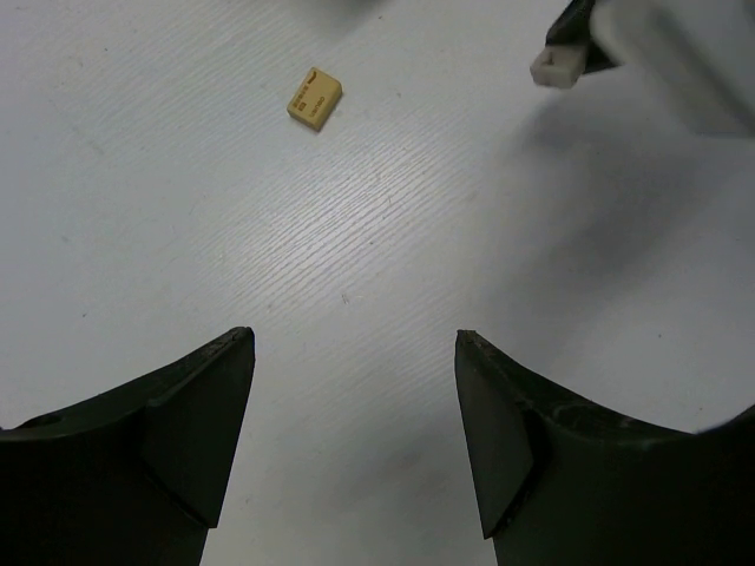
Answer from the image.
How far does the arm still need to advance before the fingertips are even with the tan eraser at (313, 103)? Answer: That'd be 0.194 m.
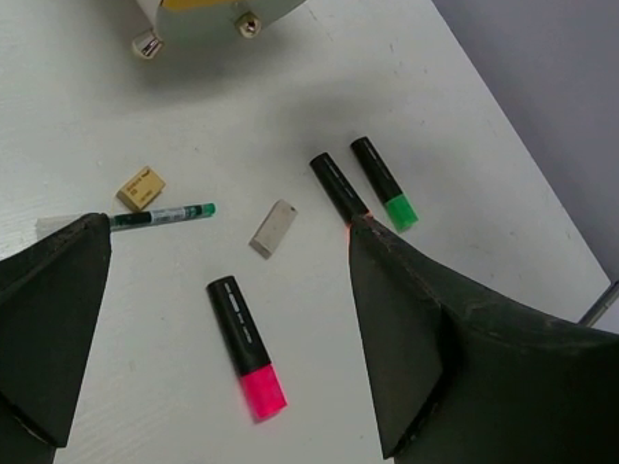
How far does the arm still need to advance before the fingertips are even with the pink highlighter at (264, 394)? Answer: That'd be 0.038 m.
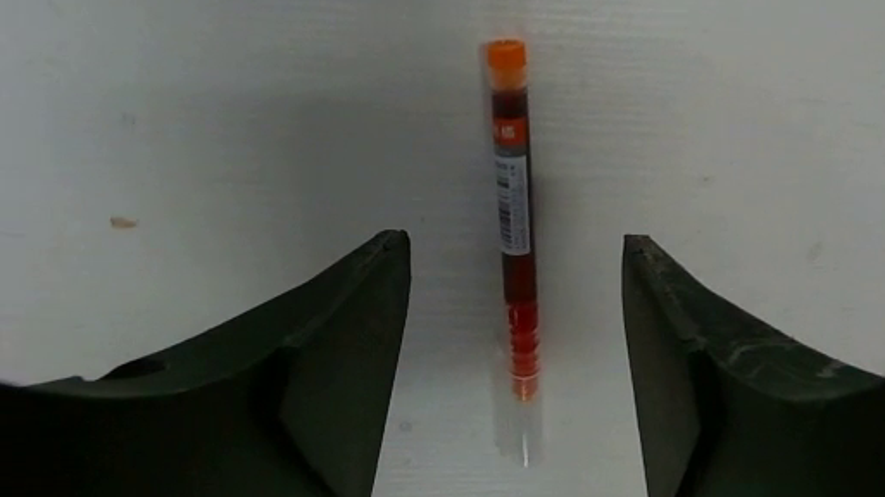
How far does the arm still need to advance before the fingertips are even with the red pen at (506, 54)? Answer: That'd be 0.047 m.
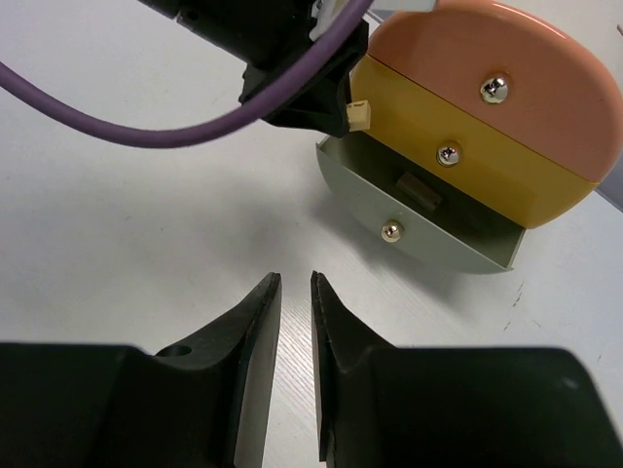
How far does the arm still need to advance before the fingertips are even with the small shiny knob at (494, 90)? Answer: That'd be 0.185 m.
